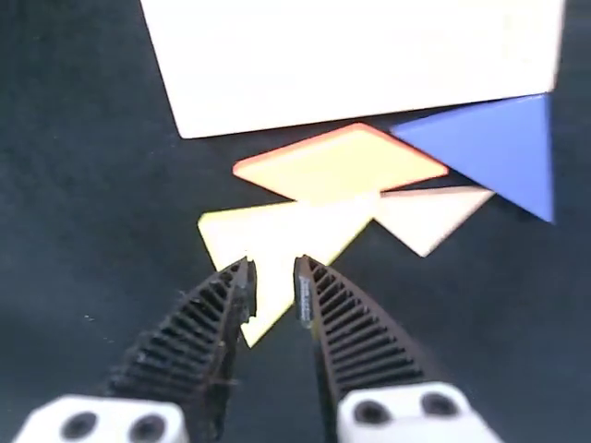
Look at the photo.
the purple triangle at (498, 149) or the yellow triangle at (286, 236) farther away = the yellow triangle
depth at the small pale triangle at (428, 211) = 16.6 cm
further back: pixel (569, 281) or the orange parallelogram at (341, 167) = pixel (569, 281)
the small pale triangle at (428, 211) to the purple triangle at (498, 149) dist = 3.3 cm
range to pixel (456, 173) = 16.3 cm
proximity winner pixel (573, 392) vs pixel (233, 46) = pixel (233, 46)
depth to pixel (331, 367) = 8.9 cm
